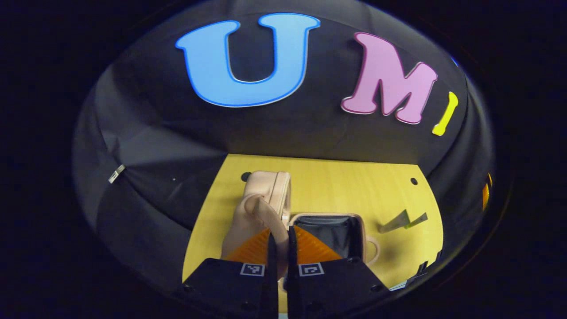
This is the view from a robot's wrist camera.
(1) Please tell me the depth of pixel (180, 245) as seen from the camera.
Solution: About 0.457 metres from the camera.
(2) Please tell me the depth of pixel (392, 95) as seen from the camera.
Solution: About 0.249 metres from the camera.
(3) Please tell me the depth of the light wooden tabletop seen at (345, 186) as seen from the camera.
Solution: About 0.535 metres from the camera.
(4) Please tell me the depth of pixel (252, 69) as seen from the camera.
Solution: About 0.240 metres from the camera.
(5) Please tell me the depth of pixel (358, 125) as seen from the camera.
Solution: About 0.399 metres from the camera.
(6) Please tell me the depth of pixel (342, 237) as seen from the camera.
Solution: About 0.362 metres from the camera.
